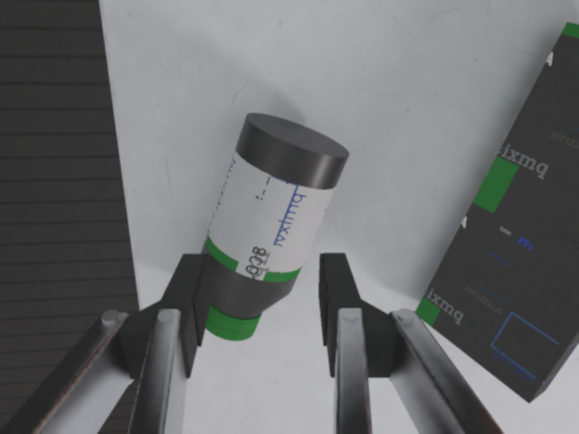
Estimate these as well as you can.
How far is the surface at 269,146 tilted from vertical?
54 degrees.
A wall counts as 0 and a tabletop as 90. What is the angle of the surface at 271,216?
81 degrees.
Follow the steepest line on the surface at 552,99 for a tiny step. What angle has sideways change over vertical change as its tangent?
33 degrees.
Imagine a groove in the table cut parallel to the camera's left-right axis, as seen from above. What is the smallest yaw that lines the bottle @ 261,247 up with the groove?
70 degrees.
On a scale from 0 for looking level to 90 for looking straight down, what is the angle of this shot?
64 degrees.
